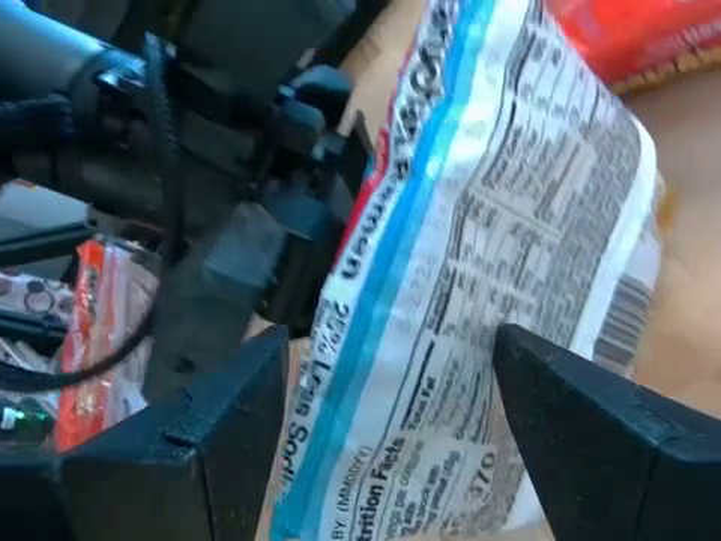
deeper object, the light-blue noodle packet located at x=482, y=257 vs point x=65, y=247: point x=65, y=247
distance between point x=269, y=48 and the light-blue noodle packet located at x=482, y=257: 9.4 centimetres
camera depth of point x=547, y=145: 10.8 centimetres
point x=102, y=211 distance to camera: 16.9 centimetres
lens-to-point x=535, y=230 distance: 11.2 centimetres
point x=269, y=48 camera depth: 14.7 centimetres
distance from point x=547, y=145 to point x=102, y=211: 14.5 centimetres
